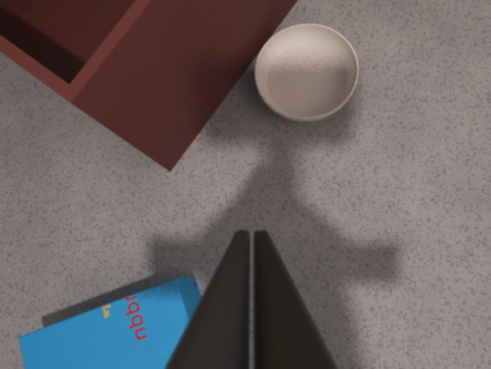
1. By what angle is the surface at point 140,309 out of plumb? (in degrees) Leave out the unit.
90
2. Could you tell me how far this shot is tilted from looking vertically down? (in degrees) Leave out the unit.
13
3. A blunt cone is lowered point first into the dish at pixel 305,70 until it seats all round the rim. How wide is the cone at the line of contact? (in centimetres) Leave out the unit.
8.0
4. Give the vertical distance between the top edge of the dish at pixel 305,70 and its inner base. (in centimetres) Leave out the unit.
1.7
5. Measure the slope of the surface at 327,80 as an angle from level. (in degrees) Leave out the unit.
0
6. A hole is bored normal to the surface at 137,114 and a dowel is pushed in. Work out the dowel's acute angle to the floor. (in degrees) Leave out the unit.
0
